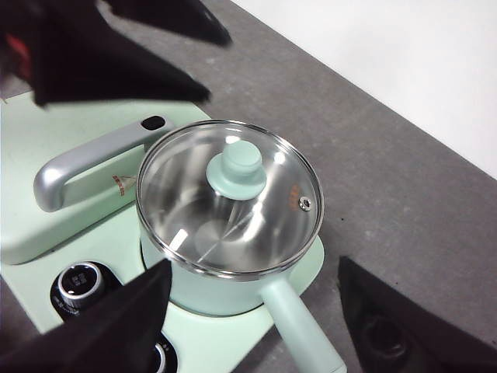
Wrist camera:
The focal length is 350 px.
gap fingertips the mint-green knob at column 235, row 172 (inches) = 5.7
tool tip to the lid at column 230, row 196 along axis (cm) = 14.4
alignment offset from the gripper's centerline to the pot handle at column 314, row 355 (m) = 0.042 right / 0.129 down
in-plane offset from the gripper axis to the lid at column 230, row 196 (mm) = 19 left / 33 down
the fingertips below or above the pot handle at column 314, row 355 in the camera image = above
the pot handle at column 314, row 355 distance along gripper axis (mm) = 83
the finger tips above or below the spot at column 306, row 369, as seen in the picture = above
